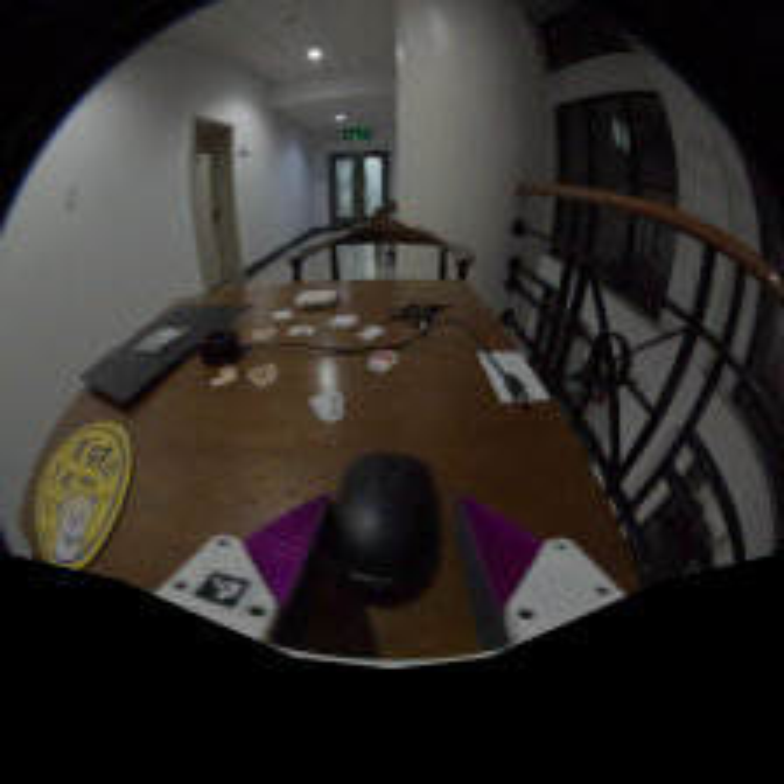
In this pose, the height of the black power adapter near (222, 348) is 1.3 inches.
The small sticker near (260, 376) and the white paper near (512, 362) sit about 11.9 inches from each other.
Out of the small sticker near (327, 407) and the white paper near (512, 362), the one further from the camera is the white paper.
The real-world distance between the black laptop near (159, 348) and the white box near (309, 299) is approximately 10.7 inches.
